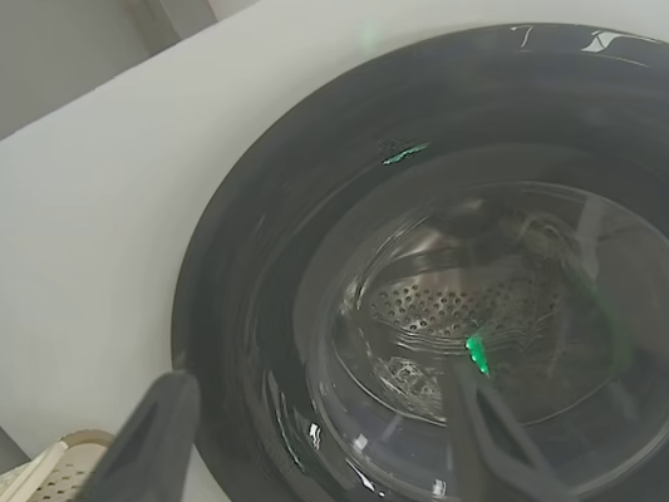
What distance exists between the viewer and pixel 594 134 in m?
0.378

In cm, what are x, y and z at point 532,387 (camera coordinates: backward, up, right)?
(-51.8, -11.8, 17.1)

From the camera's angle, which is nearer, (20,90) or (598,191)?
(598,191)

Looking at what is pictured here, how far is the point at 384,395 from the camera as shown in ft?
1.757

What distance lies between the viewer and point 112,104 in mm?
418

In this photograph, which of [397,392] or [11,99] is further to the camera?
[11,99]

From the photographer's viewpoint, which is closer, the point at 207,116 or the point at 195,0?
the point at 207,116

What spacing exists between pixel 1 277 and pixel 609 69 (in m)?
0.451

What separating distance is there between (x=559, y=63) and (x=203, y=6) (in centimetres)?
105.1

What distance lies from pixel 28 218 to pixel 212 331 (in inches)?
6.32

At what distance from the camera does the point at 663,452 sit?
0.470m

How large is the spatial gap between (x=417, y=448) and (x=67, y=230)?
0.349 metres

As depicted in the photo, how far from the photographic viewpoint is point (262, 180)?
0.397m

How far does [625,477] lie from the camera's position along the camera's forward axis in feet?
1.595

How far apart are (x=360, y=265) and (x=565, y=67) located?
19.4 centimetres

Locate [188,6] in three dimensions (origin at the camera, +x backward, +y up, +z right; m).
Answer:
(-1.210, 0.455, -0.272)

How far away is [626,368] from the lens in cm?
47.8

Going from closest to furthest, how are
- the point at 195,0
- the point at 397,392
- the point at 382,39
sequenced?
the point at 382,39 → the point at 397,392 → the point at 195,0

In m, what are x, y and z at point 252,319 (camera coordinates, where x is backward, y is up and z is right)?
(-0.450, -0.051, -0.059)

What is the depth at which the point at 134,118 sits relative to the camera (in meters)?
0.420

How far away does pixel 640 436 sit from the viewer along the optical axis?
481 mm

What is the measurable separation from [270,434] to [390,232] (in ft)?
0.622

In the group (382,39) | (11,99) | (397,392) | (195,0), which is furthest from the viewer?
(195,0)
